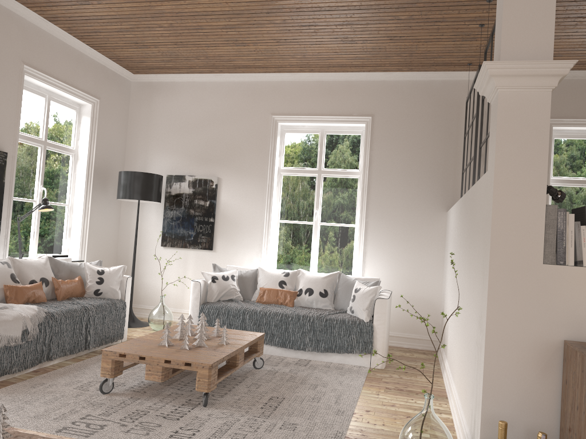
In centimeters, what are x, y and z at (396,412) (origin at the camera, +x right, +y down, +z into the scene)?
(69, 130, 341)

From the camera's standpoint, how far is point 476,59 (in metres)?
5.21

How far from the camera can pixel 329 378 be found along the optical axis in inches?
162

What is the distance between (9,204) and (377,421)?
3.81 meters

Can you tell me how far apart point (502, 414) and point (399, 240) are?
3487mm

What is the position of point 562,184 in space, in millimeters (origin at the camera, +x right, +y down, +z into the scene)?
(2949, -385, 5546)

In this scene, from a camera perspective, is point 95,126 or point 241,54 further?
point 95,126

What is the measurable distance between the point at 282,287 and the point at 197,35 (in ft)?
8.84

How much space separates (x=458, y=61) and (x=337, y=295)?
275 centimetres

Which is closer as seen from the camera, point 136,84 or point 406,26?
point 406,26

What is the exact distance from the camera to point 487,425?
7.62 ft

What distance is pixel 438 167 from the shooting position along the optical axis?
5.68 meters

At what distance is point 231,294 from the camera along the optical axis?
5.20 metres

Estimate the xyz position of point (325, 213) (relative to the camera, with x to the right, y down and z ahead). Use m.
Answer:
(0.39, -0.07, 6.15)

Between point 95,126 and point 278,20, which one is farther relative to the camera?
point 95,126

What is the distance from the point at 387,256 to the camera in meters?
5.75

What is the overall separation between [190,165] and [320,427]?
13.5 ft

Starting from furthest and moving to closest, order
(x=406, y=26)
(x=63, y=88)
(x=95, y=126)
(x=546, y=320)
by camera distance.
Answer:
1. (x=95, y=126)
2. (x=63, y=88)
3. (x=406, y=26)
4. (x=546, y=320)

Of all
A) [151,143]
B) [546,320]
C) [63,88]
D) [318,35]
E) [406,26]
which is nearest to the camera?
[546,320]

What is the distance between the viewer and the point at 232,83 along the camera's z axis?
20.7 feet

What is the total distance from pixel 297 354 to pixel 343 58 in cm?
312

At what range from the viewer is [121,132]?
21.2ft

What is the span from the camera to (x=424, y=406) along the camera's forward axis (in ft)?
8.36
